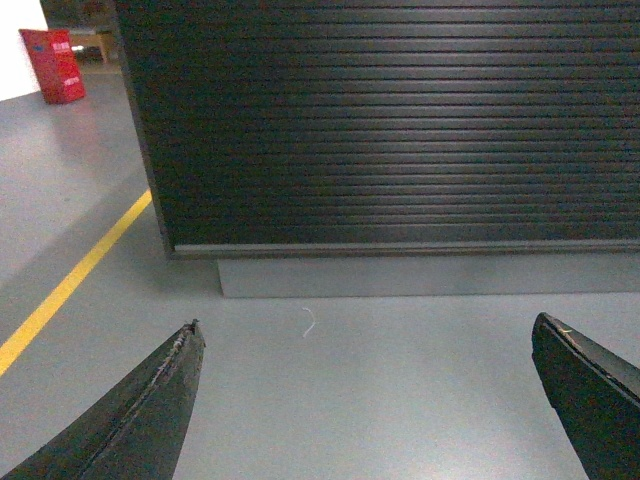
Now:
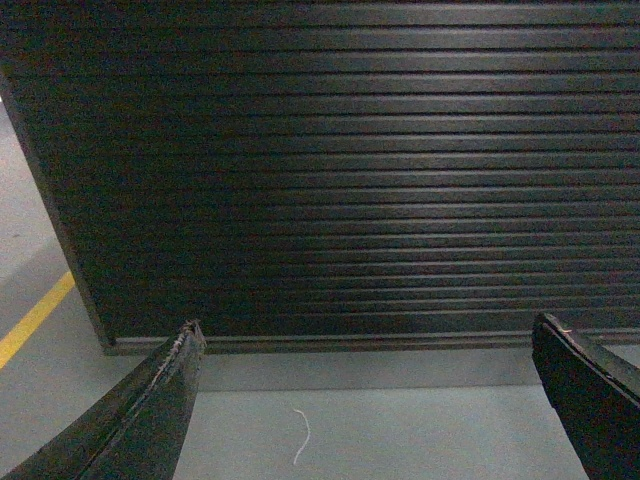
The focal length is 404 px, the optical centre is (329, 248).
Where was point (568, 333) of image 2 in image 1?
on the gripper
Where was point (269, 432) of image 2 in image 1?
[284, 321]
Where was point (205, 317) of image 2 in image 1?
[239, 229]
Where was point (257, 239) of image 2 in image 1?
[282, 168]
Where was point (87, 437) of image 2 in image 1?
on the gripper
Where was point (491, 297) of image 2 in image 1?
[450, 219]
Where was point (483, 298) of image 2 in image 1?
[444, 220]
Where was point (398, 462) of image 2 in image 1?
[379, 341]
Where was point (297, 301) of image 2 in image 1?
[308, 218]
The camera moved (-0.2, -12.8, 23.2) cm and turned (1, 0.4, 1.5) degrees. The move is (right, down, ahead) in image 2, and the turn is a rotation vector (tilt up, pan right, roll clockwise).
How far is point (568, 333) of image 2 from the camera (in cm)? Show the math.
In image 1: it moves with the camera, so can't triangulate
Estimated depth ≈ 8.7 cm
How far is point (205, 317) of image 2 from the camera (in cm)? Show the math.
In image 1: (239, 229)
Lens distortion: small
Corrected for the turn = (239, 229) rotated by (-1, -0.4, -1.5) degrees = (236, 238)
Parallax in y = 238 - 317 = -79 px
Pixels from centre = 238 - 248 = -10 px
Depth = (focal length * move down - pixels from centre * move ahead) / parallax = (404 * (-12.8) - (-10) * 23.2) / (-79) = (-5171.2 - (-232)) / (-79) = -4939.2 / (-79) = 62.5 cm
